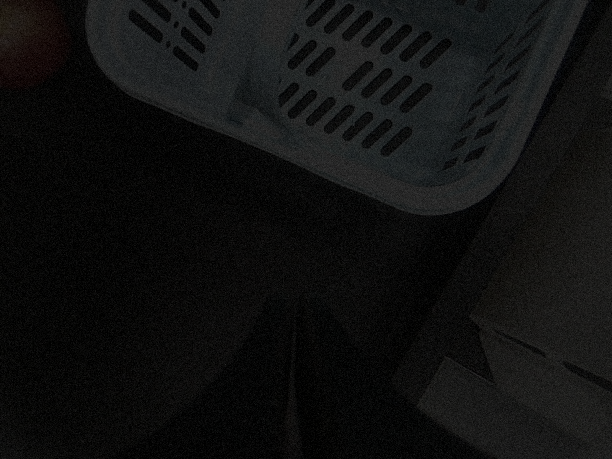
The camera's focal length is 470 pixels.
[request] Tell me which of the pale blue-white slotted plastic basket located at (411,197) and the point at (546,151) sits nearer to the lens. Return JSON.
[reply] {"estimate": "pale blue-white slotted plastic basket located at (411,197)"}
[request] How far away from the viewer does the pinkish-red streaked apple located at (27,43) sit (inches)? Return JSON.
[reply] {"estimate_in": 14.6}
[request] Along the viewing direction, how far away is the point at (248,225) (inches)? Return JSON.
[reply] {"estimate_in": 16.0}
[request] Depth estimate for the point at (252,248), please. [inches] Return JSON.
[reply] {"estimate_in": 16.0}
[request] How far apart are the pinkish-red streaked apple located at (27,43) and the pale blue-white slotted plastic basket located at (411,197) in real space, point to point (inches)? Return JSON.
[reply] {"estimate_in": 12.6}
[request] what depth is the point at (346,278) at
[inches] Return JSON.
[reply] {"estimate_in": 15.5}
